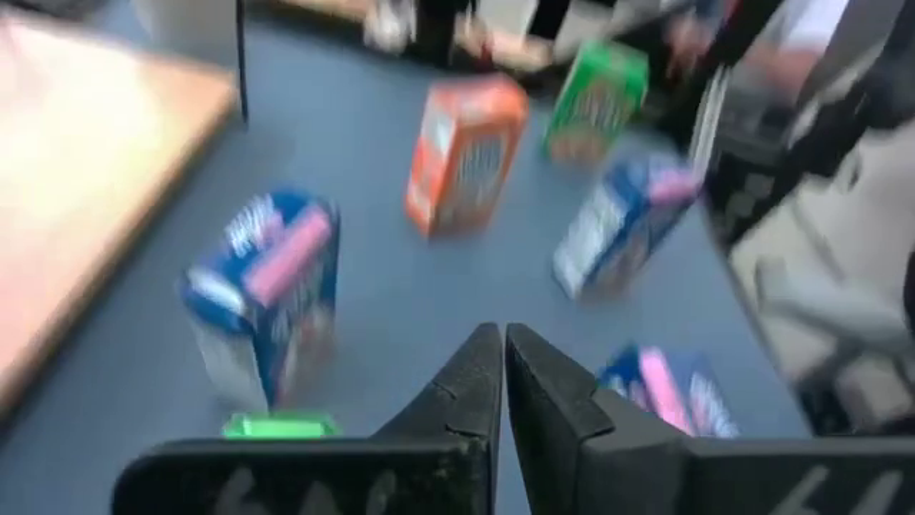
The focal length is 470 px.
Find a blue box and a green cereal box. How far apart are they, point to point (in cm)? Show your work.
Blue box: pixel (259, 288), depth ≈ 19.3 cm
Green cereal box: pixel (605, 87), depth ≈ 47.5 cm
Gap across the image ≈ 30.0 cm
Depth gap = 47.5 − 19.3 = 28.2 cm
Total distance = √(gap across the image² + depth gap²) = √(30.0² + 28.2²) = 41.2 cm
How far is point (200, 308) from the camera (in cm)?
19.1
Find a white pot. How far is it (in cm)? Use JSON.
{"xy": [189, 26], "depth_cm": 45.4}
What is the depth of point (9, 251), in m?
0.254
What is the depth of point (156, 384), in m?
0.272
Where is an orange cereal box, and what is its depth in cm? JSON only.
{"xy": [475, 119], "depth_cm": 33.4}
